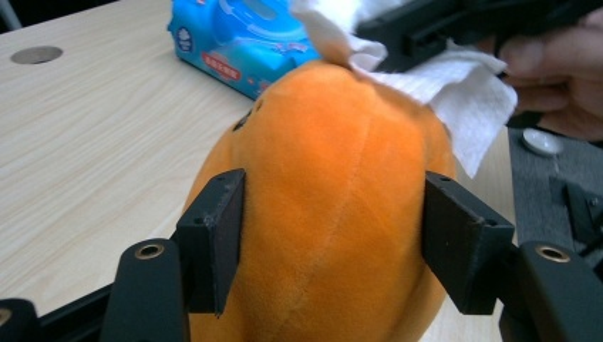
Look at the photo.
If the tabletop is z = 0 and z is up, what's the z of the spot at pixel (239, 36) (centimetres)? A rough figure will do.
Relative to the tabletop, the height of the spot at pixel (239, 36) is 6 cm.
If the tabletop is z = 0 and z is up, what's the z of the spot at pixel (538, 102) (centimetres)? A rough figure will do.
Measured up from the tabletop, the spot at pixel (538, 102) is at 10 cm.
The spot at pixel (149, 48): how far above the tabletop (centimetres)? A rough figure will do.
Relative to the tabletop, the height of the spot at pixel (149, 48) is 0 cm.
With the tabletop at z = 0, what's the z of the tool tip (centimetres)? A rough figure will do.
The fingertips are 9 cm off the tabletop.
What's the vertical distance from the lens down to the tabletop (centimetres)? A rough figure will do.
The lens's height over the tabletop is 18 cm.
